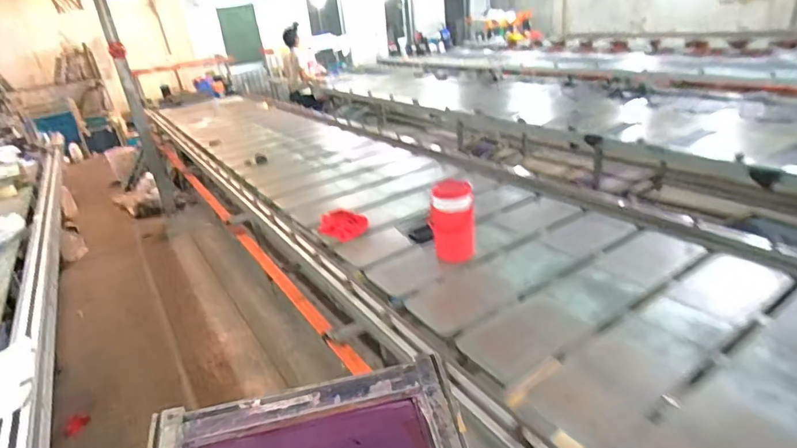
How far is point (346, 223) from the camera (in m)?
1.760
